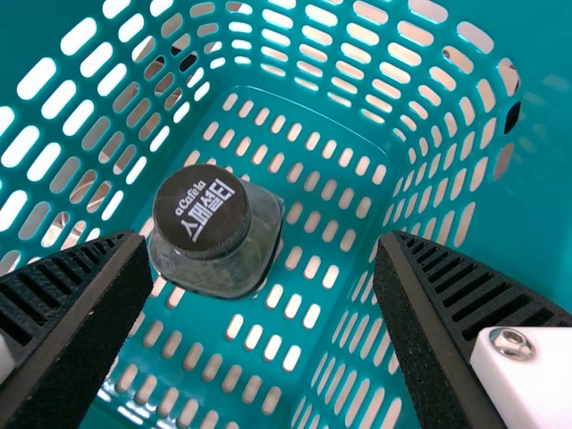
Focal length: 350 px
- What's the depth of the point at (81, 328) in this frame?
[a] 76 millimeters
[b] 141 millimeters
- [a] 76 millimeters
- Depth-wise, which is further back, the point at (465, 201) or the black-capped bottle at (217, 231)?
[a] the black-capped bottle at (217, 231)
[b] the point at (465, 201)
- [b] the point at (465, 201)
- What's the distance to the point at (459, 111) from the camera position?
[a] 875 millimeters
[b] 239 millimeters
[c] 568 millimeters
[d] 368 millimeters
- [b] 239 millimeters
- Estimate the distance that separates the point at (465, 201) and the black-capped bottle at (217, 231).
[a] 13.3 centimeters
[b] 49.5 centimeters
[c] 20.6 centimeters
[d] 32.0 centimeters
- [a] 13.3 centimeters
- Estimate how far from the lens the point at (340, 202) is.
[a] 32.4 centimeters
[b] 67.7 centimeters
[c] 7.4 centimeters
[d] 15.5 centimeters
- [a] 32.4 centimeters
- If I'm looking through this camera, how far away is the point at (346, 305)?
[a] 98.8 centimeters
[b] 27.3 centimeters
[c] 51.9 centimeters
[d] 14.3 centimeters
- [b] 27.3 centimeters
